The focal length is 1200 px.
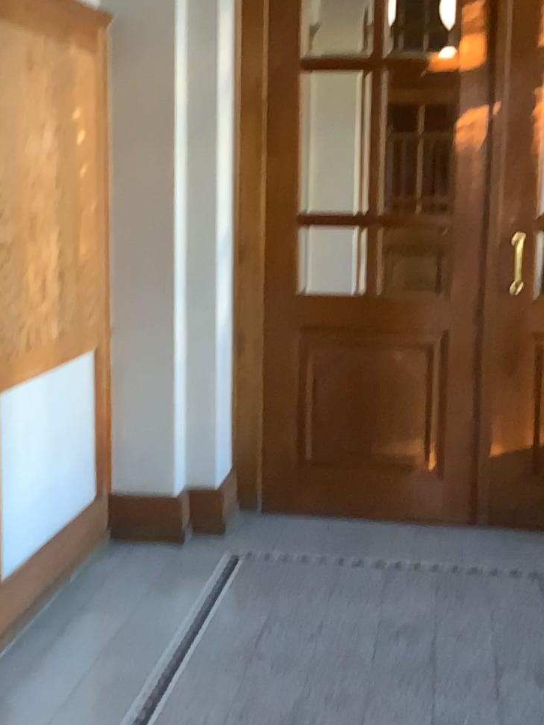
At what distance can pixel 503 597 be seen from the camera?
4597 millimetres

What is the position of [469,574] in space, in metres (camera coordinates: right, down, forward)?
(0.80, 0.86, 4.86)

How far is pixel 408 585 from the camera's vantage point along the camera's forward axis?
472 centimetres

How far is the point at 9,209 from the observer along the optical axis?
13.0 feet

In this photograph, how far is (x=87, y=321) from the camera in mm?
4922

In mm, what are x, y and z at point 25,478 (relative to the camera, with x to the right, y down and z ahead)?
(-887, 420, 4300)

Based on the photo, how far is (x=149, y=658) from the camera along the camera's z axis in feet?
13.1

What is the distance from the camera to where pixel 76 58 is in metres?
4.65

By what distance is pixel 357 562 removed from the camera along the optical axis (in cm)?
500

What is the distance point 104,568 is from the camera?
16.2ft

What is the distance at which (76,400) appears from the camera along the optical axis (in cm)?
485
